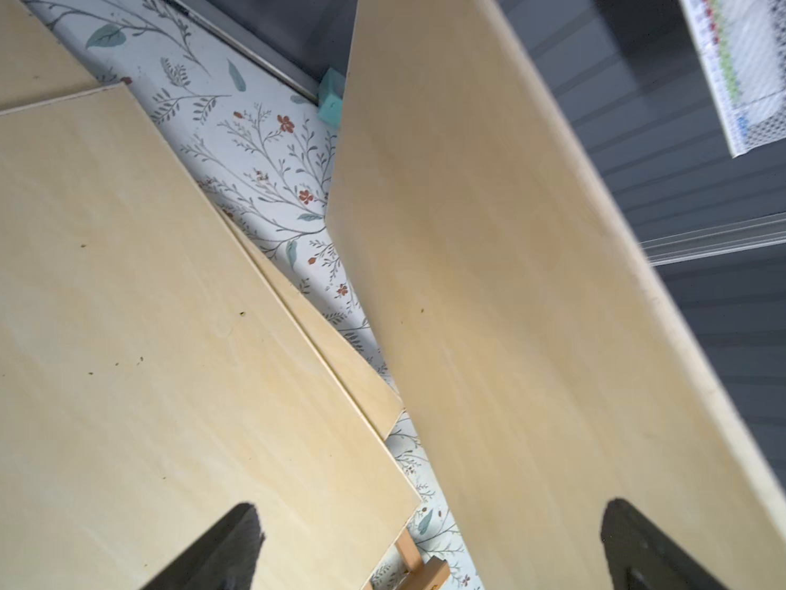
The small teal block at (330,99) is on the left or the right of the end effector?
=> The small teal block at (330,99)? left.
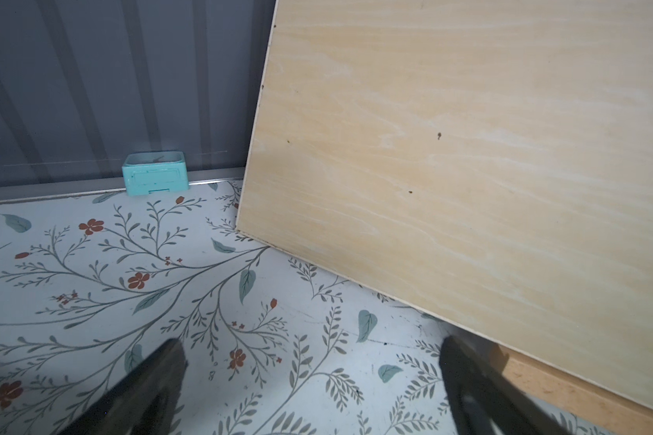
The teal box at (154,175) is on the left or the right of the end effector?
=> The teal box at (154,175)? left.
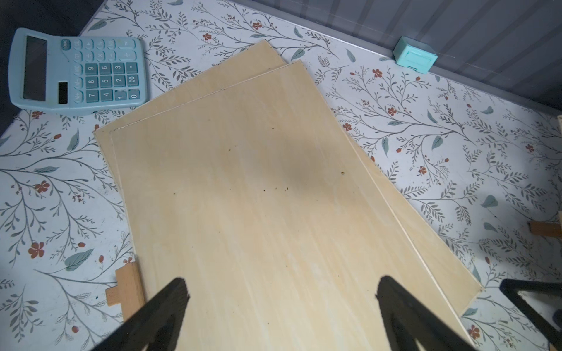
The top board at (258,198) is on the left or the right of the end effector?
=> The top board at (258,198)? left.
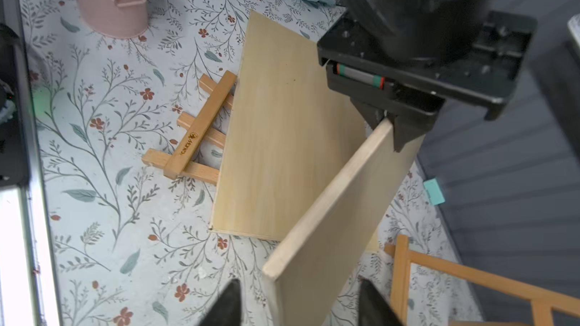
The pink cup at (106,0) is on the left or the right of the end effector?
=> The pink cup at (106,0)? left.
